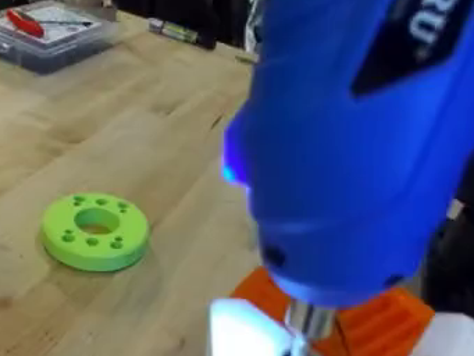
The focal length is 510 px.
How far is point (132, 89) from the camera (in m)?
0.71
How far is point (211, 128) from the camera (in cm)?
66.1
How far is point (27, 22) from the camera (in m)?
0.70
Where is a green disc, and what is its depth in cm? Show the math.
Position in the image: (96, 230)
Edge pixels: (41, 232), (148, 232)
Size in pixels = 148 - 41 = 107 px
True size ≈ 8.7 cm
Depth = focal length · true size / size in pixels = 510 · 8.7 / 107 = 41.5 cm
